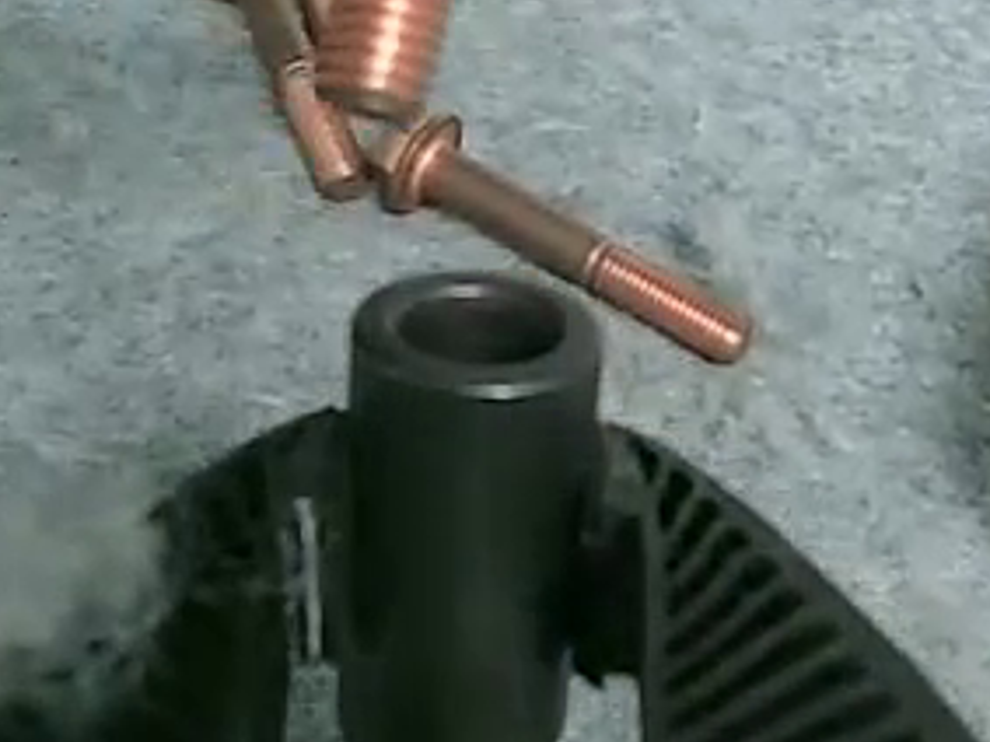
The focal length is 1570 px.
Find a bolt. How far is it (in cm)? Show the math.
Pixel: (428, 173)
Edges: (382, 145), (749, 318)
Size in pixels = √((749 − 382)² + (318 − 145)²) = 406 px
Physical size ≈ 7.1 cm
Distance from the camera = focal length × physical size ÷ size in pixels = 1570 × 7.1 ÷ 406 = 27.5 cm
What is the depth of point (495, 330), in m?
0.122
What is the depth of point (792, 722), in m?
0.093
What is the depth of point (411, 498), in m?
0.111
